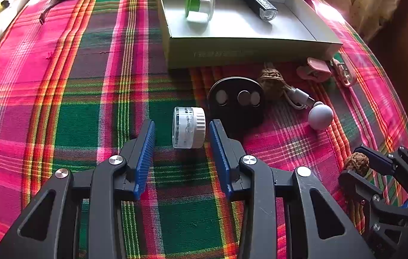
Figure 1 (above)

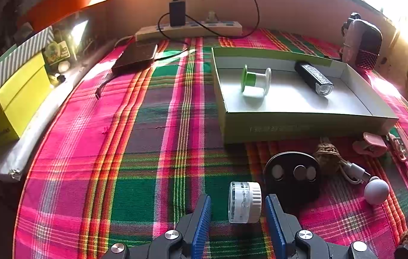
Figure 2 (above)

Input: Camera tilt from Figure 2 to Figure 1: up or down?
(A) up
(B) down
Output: B
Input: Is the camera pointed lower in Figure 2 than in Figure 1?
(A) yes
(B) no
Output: B
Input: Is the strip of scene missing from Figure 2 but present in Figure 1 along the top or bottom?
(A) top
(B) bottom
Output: B
